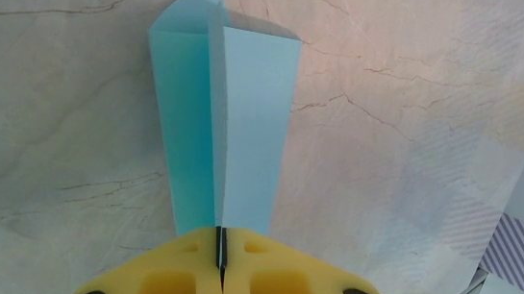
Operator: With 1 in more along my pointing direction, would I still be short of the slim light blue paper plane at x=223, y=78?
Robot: Yes
